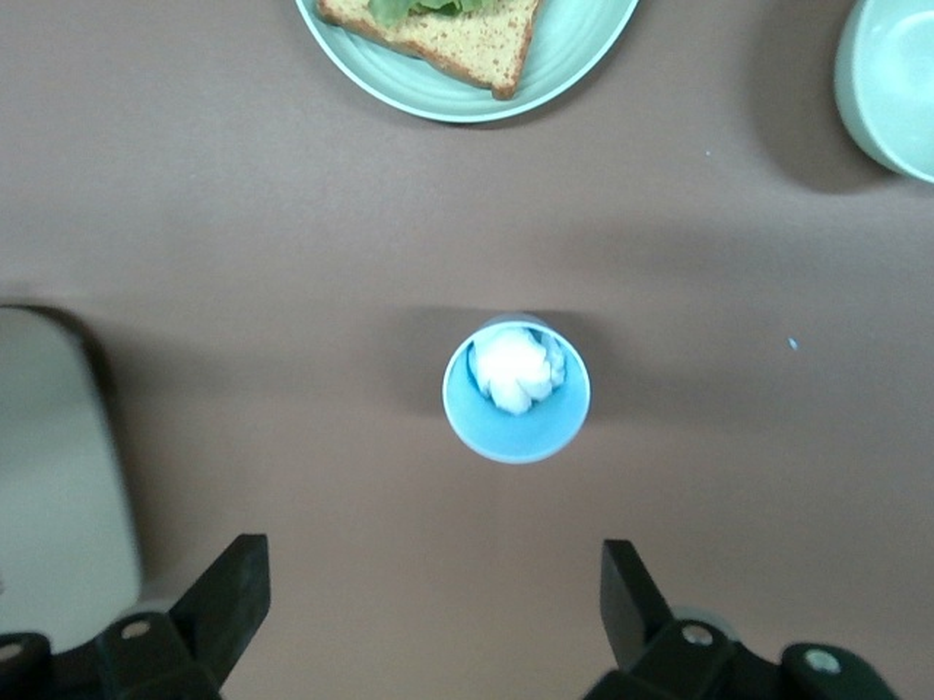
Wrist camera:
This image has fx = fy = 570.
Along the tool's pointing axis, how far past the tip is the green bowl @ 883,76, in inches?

6 in

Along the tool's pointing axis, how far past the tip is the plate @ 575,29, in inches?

7 in

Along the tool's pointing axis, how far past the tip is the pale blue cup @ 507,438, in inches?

6 in

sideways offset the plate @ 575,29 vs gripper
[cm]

right 7 cm

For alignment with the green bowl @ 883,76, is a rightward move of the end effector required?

yes

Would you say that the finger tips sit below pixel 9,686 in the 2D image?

no

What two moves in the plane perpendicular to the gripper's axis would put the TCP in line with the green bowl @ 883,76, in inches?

right 9 in; up 8 in

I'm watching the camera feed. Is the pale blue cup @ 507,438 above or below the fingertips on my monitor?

above

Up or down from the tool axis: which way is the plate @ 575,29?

up

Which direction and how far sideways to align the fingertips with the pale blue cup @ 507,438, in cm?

right 3 cm

